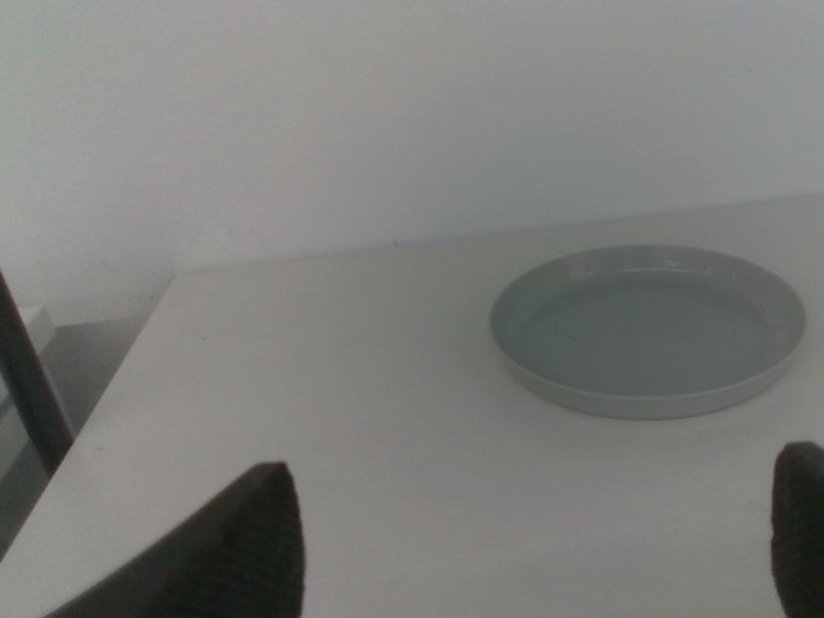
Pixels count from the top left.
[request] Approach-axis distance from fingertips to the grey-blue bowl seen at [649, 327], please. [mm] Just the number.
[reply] 355
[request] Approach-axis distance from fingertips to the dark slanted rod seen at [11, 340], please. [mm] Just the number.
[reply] 266
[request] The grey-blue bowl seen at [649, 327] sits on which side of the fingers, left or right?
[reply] right
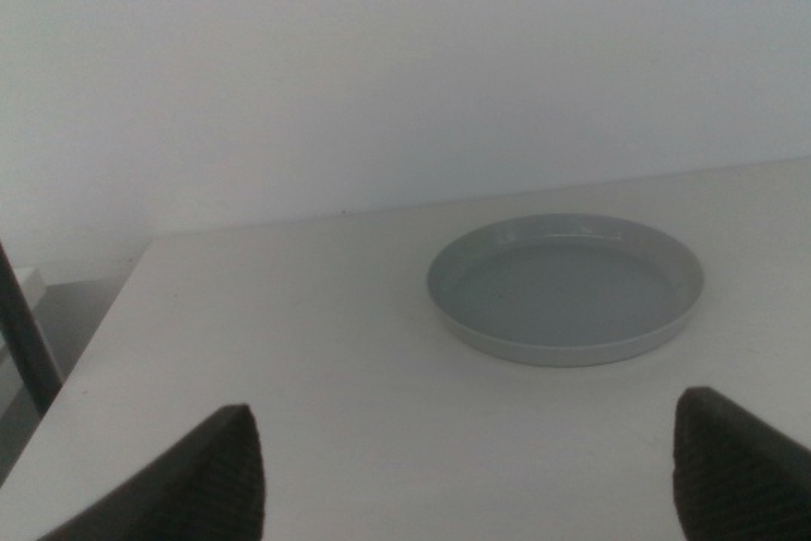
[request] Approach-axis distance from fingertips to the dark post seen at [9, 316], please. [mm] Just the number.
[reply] 265
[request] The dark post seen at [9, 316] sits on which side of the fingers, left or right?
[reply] left
